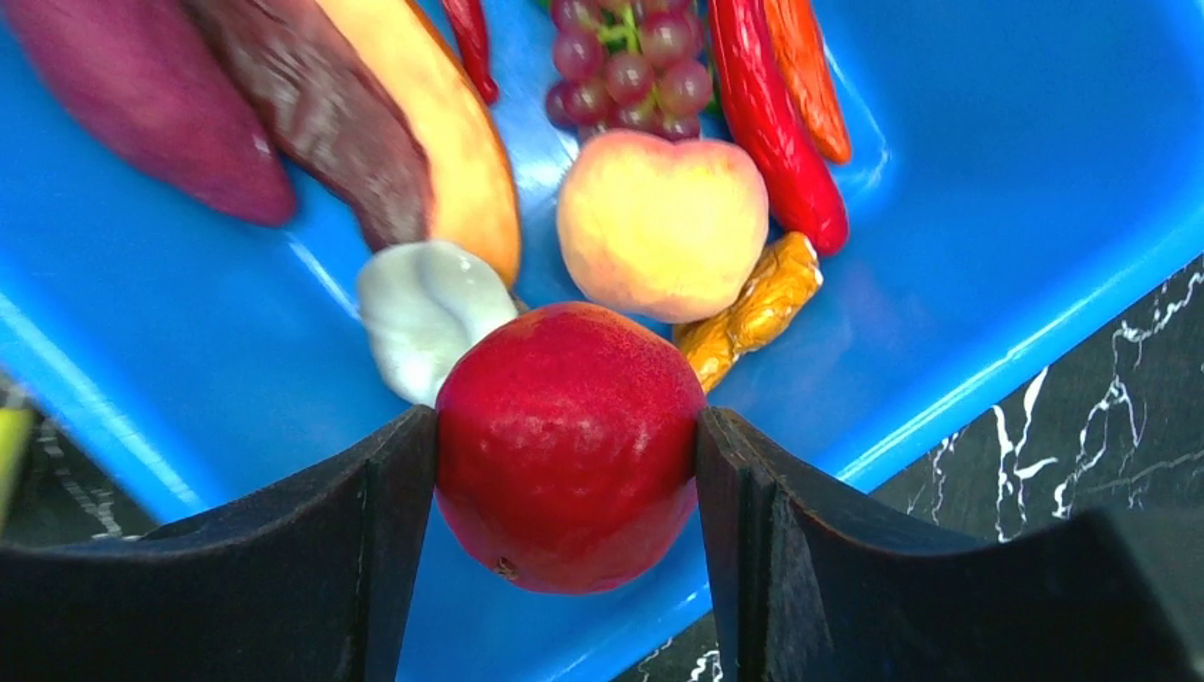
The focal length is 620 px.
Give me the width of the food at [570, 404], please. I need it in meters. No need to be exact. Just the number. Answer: 0.06
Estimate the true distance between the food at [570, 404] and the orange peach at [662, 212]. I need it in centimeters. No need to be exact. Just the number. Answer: 10
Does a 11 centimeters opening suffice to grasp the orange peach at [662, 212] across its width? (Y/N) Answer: Y.
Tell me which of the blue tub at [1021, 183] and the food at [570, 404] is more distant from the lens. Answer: blue tub
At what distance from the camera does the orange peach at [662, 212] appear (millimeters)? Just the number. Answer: 206
